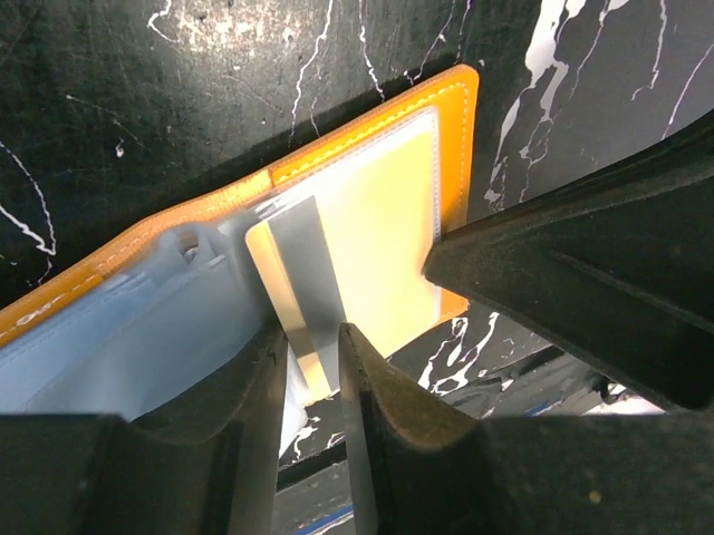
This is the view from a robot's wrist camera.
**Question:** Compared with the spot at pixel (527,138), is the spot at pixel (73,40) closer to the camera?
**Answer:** Yes.

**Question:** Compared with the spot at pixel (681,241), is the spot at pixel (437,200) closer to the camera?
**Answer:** No.

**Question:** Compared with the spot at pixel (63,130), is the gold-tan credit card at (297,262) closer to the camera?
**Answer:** No.

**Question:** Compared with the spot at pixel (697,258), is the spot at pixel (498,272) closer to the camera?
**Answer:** No.

